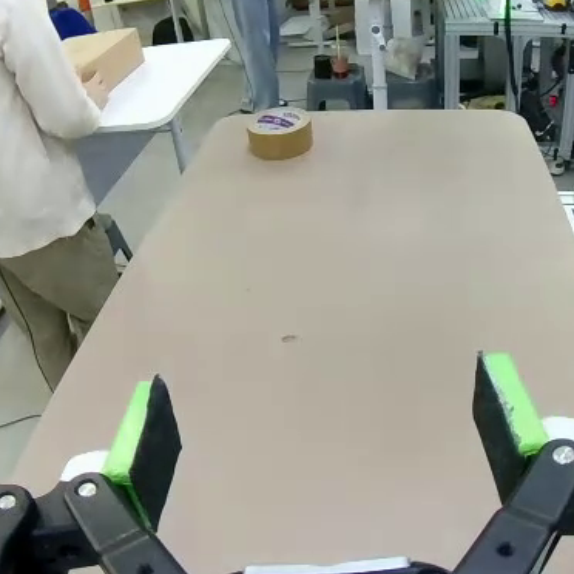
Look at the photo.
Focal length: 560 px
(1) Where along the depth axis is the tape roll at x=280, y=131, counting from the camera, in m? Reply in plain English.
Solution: The tape roll at x=280, y=131 appears at a camera distance of 0.914 meters.
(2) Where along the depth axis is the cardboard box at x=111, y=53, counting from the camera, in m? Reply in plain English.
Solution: The cardboard box at x=111, y=53 appears at a camera distance of 1.383 meters.
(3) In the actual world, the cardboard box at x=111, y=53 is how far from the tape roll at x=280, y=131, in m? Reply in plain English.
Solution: The Euclidean distance from the cardboard box at x=111, y=53 to the tape roll at x=280, y=131 measures 0.695 meters.
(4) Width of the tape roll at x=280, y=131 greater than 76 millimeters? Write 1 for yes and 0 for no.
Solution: 1
